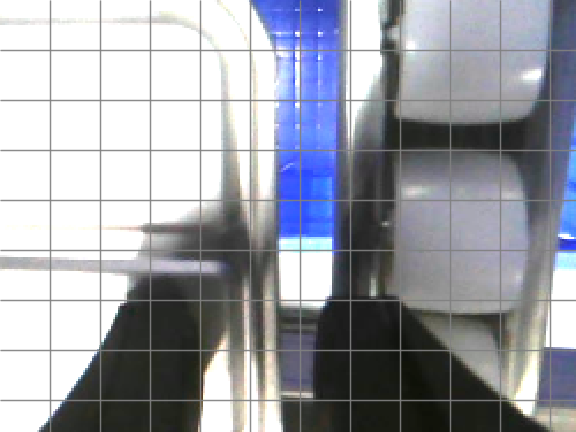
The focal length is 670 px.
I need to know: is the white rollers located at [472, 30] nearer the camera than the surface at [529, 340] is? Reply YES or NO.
YES
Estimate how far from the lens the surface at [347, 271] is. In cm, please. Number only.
13.1
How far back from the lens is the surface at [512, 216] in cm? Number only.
12.4
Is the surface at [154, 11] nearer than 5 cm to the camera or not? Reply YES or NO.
NO
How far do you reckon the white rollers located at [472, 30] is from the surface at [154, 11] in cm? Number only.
5.3
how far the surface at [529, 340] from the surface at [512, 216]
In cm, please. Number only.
3.0
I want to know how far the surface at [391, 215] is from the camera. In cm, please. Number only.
12.6
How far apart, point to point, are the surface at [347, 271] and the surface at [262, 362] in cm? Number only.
2.4
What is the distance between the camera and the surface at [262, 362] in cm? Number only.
12.3
